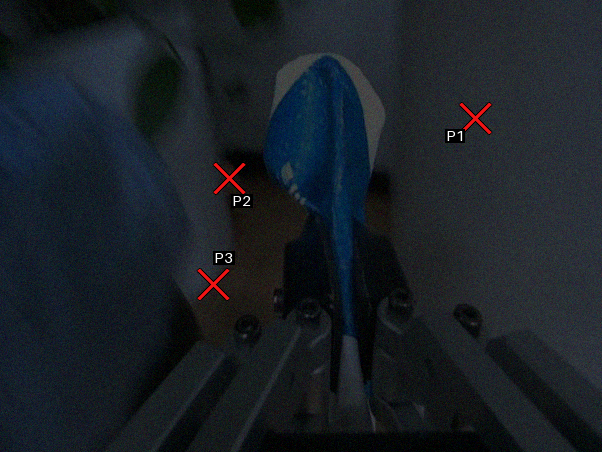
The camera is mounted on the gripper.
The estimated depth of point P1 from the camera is 20 centimetres.
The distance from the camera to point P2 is 91 centimetres.
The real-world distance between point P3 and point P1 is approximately 61 centimetres.
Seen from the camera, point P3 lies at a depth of 71 centimetres.
